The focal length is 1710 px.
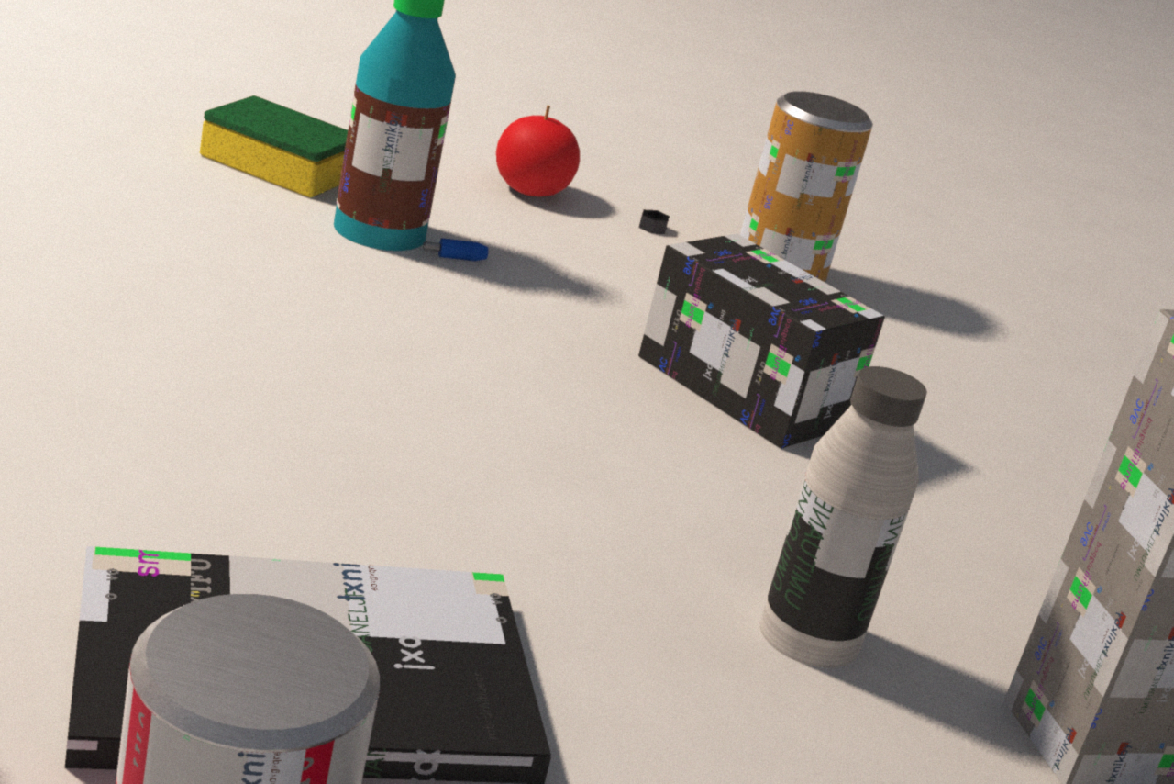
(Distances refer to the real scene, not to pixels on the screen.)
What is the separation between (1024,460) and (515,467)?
12.75 inches

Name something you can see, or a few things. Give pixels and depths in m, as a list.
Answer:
- plug [458, 249]: 1.086 m
- nut [654, 221]: 1.204 m

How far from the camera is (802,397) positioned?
0.94 m

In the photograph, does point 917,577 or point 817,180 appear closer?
point 917,577

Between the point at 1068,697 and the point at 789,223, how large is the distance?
0.48m

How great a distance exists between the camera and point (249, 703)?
1.615 feet

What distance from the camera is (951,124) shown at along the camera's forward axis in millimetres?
1639

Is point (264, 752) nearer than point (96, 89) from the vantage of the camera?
Yes

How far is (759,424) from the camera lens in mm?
961

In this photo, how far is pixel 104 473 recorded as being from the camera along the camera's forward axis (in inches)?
30.94

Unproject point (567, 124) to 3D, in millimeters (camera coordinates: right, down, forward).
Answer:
(-16, -217, 1387)

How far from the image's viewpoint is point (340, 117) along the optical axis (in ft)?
4.22

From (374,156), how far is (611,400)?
0.23m

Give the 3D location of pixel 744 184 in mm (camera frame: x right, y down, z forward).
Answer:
(124, -163, 1347)

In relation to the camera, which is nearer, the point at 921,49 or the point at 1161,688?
the point at 1161,688

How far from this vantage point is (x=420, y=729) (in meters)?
0.65

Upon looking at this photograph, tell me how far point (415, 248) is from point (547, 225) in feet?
0.39

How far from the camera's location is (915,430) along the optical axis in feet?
3.33
